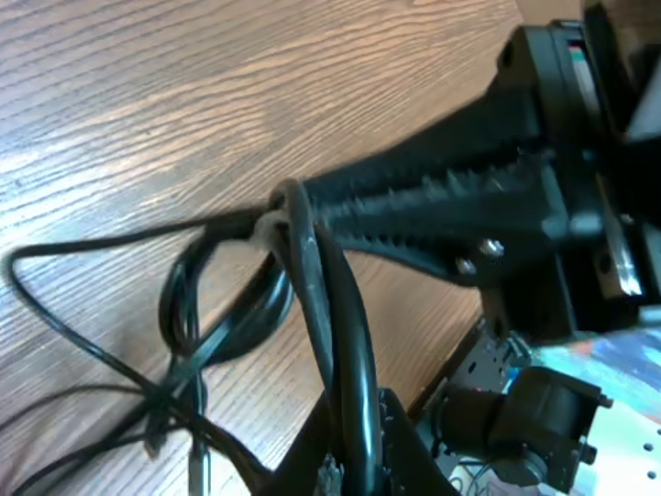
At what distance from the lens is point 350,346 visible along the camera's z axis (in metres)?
0.068

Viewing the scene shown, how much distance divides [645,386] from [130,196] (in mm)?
1060

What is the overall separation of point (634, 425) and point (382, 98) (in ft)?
1.252

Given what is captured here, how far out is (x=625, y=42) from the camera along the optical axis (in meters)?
0.094

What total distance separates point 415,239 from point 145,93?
11.23 inches

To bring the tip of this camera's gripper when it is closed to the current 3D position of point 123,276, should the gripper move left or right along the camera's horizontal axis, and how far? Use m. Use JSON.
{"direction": "left", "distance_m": 0.151}

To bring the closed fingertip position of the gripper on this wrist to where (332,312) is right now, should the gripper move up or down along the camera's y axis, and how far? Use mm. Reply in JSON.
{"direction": "up", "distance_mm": 23}

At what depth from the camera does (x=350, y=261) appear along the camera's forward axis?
43.4 cm

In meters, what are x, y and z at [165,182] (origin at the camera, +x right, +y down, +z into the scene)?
(-0.124, -0.050, 0.350)

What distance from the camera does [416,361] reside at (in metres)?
0.461

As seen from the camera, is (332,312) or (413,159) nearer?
(332,312)

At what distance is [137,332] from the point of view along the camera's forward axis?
32.3cm

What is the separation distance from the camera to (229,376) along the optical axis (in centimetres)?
35.4

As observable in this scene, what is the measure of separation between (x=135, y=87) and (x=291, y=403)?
0.277m

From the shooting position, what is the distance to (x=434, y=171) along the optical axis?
12.9 cm

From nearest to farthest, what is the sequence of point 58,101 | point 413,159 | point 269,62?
1. point 413,159
2. point 58,101
3. point 269,62

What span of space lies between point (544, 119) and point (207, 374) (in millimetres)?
300

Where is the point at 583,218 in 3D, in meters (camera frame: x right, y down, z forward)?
(0.069, -0.008, 0.116)

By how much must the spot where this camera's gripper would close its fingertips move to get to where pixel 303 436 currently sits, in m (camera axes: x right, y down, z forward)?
(-0.011, -0.005, -0.025)

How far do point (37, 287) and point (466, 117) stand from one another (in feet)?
0.943

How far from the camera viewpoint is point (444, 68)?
1.831ft

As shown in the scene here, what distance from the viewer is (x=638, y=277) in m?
0.115

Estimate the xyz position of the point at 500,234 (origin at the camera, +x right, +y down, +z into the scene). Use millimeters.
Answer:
(48, -4, 123)

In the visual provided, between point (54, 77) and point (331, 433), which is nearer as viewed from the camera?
point (331, 433)

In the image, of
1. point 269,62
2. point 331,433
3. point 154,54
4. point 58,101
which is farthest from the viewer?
point 269,62

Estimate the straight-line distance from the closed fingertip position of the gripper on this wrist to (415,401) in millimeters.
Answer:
386

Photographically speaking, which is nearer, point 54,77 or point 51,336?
point 51,336
